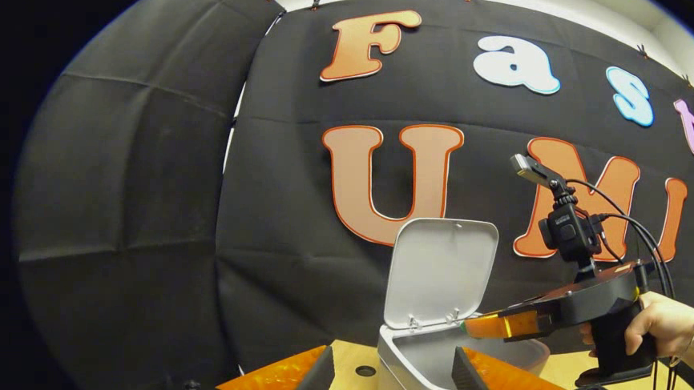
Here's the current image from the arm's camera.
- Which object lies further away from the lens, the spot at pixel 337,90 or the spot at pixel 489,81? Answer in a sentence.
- Seen from the camera, of the spot at pixel 337,90 and the spot at pixel 489,81 the further one is the spot at pixel 337,90.
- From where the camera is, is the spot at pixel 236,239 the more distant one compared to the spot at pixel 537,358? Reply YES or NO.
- YES
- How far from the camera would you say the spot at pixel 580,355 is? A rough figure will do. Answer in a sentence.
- The distance between the lens and the spot at pixel 580,355 is 0.40 meters.
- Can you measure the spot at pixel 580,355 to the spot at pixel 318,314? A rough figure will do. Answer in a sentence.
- Taking depth into account, the spot at pixel 580,355 and the spot at pixel 318,314 are 0.93 meters apart.
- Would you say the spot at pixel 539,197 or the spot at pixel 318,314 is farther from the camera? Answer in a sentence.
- Between the spot at pixel 539,197 and the spot at pixel 318,314, the object deeper in the scene is the spot at pixel 318,314.
